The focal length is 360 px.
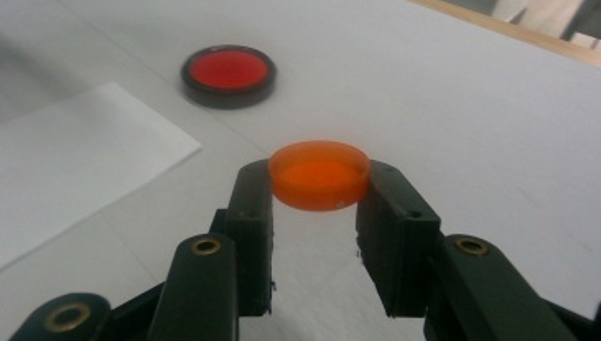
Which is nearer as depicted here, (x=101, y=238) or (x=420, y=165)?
(x=101, y=238)

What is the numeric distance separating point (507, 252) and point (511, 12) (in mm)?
1861

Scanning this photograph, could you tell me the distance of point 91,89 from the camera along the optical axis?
245mm

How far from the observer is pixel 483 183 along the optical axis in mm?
212

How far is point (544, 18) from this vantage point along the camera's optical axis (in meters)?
1.887

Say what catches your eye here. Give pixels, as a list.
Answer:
- orange cap [318, 173]

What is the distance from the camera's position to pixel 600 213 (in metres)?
0.204

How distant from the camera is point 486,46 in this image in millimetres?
341

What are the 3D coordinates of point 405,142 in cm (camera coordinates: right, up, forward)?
(6.7, 1.8, 23.3)

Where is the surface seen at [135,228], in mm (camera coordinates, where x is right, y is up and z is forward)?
(-80, -28, 169)

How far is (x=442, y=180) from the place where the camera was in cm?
21.2

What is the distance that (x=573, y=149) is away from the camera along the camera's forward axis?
9.56 inches

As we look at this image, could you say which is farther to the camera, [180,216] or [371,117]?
[371,117]

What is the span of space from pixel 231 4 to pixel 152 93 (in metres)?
0.174

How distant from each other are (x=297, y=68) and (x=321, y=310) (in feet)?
0.648

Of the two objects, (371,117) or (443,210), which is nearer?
(443,210)

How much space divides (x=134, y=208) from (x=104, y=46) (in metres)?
0.183

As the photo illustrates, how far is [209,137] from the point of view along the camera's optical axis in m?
0.221
